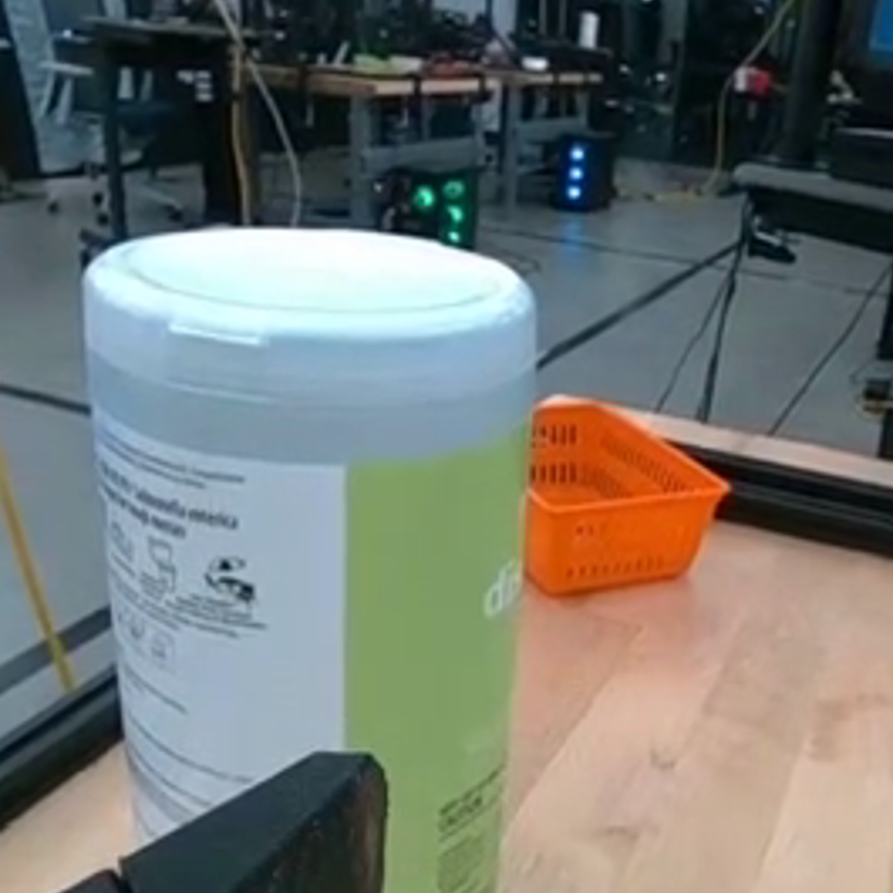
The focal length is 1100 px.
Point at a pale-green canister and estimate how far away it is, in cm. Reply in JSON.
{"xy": [308, 604], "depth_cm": 24.7}
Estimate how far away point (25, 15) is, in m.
4.69
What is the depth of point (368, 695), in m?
0.26
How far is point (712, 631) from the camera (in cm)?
56.7
